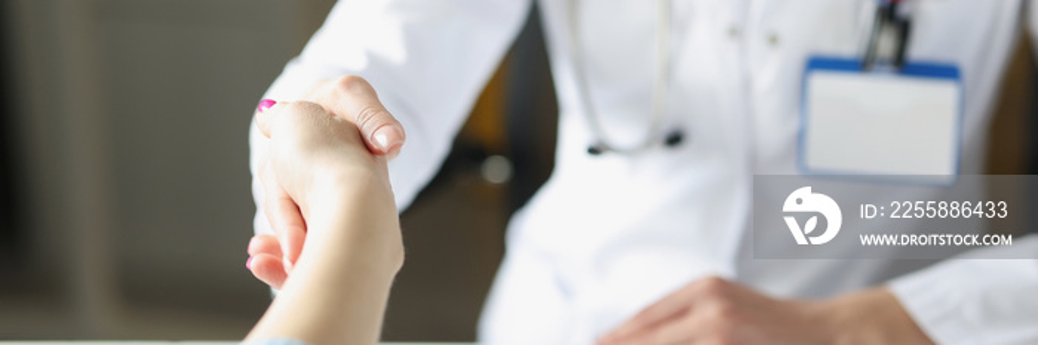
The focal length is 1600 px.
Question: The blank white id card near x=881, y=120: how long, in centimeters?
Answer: 10.3

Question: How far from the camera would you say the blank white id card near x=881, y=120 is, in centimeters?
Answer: 102.4

